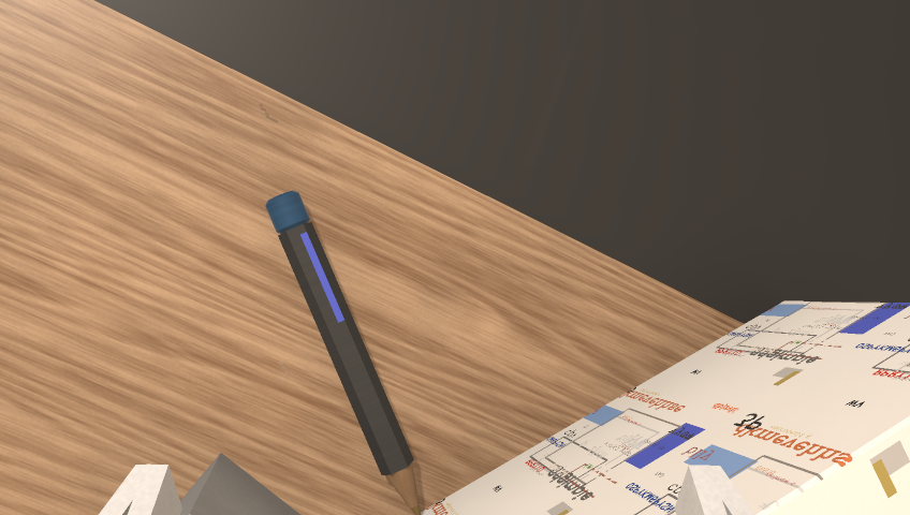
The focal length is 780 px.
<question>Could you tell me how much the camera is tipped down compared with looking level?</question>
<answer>79°</answer>
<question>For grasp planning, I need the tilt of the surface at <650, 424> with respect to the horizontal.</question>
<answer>90°</answer>
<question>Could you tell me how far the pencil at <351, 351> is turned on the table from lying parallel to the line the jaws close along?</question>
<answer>66°</answer>
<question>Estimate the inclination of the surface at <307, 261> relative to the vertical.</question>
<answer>90°</answer>
